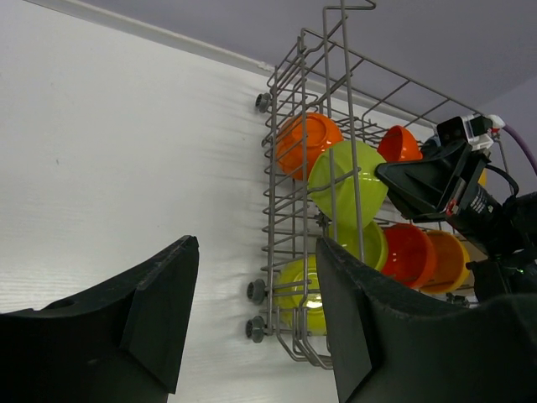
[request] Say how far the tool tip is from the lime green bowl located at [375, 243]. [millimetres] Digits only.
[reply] 366
